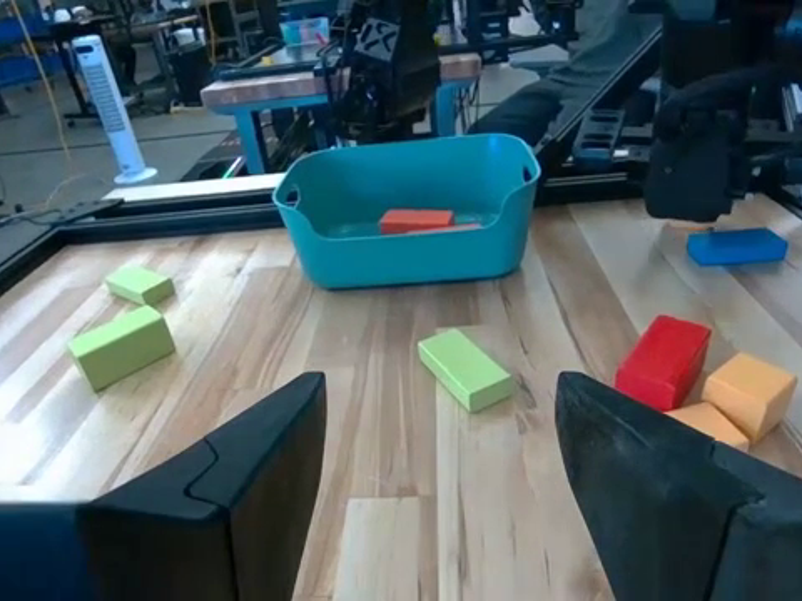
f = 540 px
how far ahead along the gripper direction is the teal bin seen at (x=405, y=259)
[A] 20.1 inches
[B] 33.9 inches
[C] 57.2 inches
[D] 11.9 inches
[D]
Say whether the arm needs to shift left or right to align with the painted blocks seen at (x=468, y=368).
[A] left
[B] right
[B]
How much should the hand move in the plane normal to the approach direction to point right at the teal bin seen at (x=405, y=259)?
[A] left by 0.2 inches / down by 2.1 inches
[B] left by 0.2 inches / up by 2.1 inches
[A]
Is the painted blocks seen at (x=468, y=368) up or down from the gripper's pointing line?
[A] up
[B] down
[B]
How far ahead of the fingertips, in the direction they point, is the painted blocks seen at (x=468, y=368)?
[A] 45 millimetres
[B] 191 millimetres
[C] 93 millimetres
[B]
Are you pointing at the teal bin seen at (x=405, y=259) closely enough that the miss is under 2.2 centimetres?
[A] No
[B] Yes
[A]
